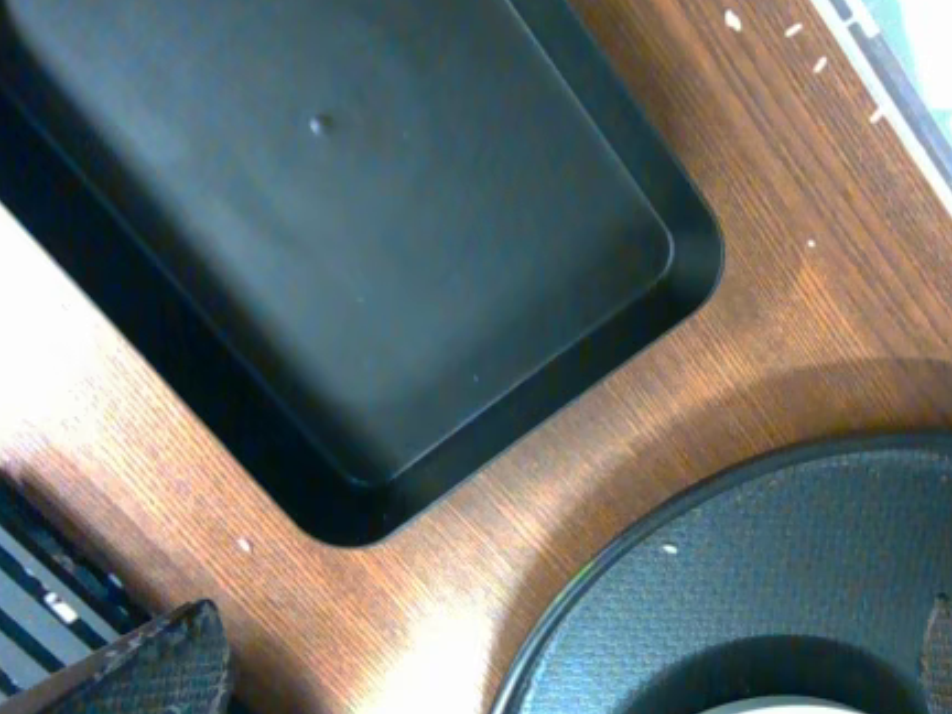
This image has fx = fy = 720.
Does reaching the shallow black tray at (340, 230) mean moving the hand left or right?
left
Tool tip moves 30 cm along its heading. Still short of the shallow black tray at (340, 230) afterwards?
no
